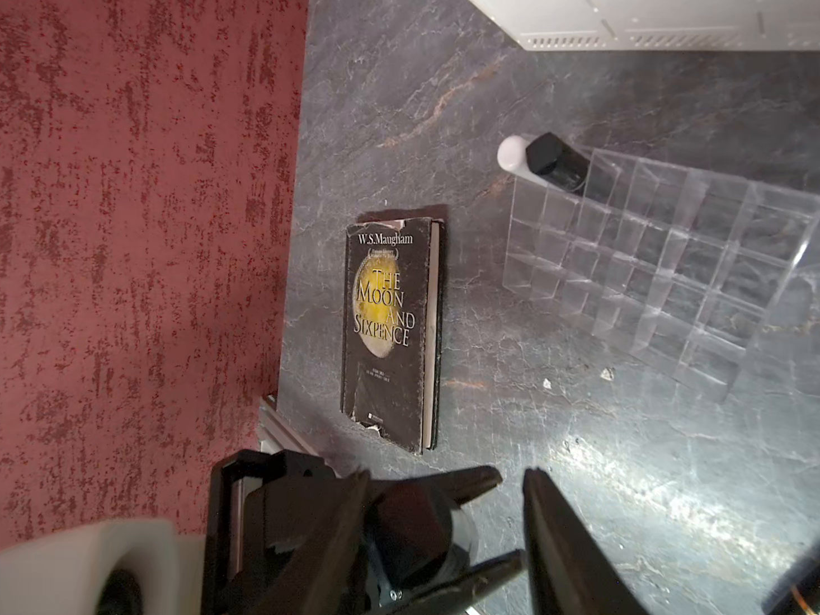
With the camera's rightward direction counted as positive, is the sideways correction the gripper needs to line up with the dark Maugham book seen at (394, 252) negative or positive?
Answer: negative
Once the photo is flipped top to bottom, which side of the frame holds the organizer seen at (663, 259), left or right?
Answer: right
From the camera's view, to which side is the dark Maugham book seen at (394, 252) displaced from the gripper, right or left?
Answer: left
